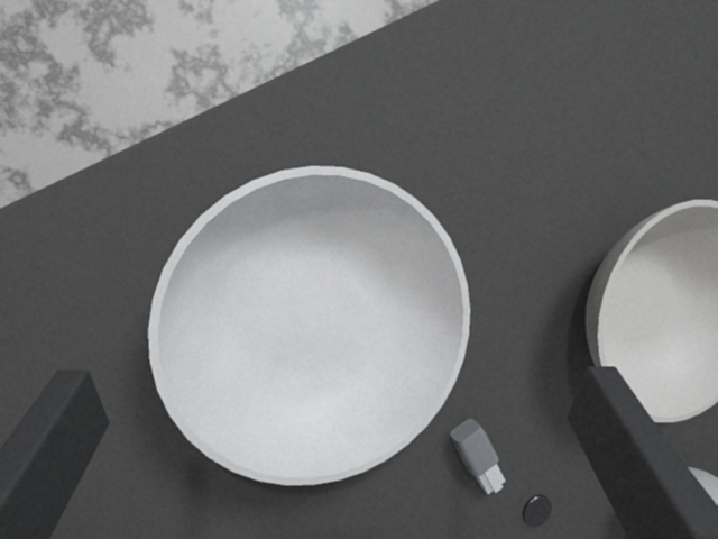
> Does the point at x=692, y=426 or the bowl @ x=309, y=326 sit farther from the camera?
the point at x=692, y=426
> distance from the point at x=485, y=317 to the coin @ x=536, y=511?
12.4 centimetres
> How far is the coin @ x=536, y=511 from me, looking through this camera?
26.7 centimetres
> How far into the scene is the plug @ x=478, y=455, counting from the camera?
23.6 centimetres
